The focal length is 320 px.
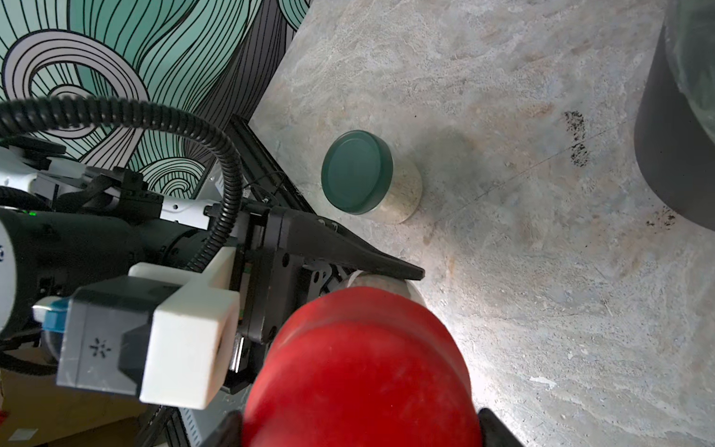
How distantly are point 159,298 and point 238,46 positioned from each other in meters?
0.607

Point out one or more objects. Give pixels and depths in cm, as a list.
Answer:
- black bin [686, 175]: 22.0 cm

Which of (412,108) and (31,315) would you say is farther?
(412,108)

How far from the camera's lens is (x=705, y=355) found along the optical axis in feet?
0.854

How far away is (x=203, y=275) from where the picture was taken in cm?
13.0

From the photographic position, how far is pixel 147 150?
61.2cm

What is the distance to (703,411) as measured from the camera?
0.839 feet

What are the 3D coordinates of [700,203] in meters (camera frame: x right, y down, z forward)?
(0.250, -0.013, 0.237)

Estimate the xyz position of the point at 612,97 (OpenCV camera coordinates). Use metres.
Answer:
(0.248, -0.113, 0.322)

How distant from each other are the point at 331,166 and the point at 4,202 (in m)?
0.254

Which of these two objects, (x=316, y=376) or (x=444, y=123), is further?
(x=444, y=123)

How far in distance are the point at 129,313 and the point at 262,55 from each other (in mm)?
635

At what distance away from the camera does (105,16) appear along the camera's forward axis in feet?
1.522

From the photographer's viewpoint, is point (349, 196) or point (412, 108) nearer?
point (349, 196)

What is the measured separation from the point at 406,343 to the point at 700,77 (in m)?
0.148

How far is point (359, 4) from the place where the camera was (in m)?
0.521

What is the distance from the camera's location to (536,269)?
336 mm

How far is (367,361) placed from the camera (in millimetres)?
76
